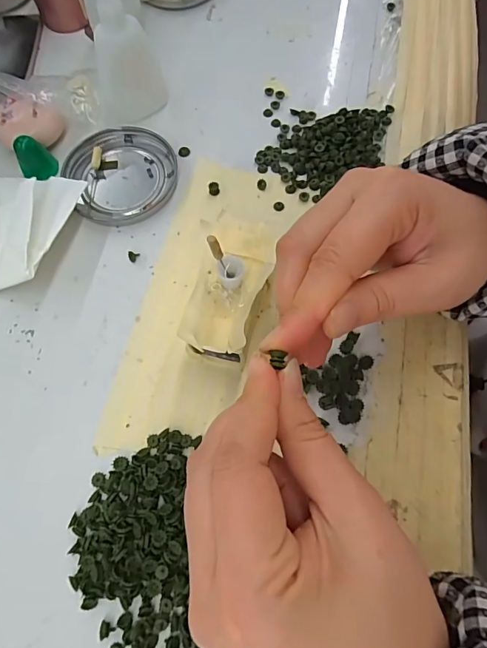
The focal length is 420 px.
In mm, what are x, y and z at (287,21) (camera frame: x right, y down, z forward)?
(38, -261, 347)

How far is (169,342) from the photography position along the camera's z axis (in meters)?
0.26

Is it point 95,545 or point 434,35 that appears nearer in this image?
point 95,545

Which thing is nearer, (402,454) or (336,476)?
(336,476)

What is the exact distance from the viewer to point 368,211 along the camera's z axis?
162mm

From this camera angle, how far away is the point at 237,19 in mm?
349

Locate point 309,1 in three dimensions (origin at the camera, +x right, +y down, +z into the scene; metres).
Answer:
(0.059, -0.288, 0.358)

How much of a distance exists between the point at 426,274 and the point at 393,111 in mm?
194

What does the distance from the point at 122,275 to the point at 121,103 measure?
0.440 feet

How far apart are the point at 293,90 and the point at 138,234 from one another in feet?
0.56

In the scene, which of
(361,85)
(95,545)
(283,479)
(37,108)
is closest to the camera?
(283,479)

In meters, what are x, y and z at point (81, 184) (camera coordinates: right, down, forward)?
(-0.107, -0.093, 0.274)

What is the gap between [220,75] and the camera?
323 mm

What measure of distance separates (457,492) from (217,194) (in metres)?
0.23

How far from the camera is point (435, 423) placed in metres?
0.24

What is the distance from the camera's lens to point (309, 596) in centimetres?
12.6

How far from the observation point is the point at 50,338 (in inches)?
10.22

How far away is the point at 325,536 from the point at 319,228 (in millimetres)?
113

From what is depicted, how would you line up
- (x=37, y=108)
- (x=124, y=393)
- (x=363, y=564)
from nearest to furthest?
(x=363, y=564)
(x=124, y=393)
(x=37, y=108)

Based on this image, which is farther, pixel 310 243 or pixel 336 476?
pixel 310 243

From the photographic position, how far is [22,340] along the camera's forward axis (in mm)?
259

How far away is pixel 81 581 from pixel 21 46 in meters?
0.39

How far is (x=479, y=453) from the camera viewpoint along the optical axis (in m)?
0.30
